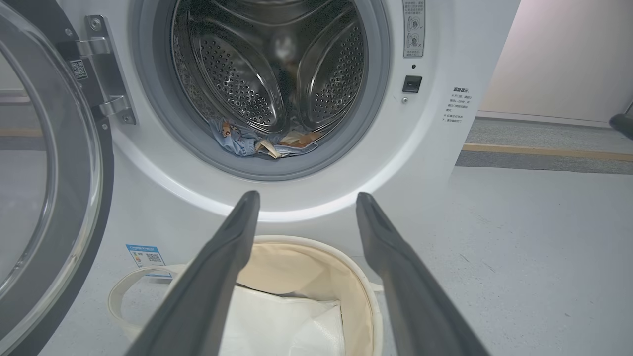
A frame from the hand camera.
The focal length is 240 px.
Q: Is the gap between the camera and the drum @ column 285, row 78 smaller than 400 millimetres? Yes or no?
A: no
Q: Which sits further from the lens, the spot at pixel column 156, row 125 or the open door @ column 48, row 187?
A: the spot at pixel column 156, row 125
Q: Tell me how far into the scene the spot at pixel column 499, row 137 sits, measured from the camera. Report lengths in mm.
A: 1199 millimetres
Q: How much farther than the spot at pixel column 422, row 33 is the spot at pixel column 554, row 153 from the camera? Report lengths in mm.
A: 844 millimetres
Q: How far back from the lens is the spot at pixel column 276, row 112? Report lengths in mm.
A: 703 millimetres
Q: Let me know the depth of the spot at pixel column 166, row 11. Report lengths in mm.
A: 292 millimetres
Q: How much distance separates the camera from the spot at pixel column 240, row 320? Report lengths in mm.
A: 419 millimetres
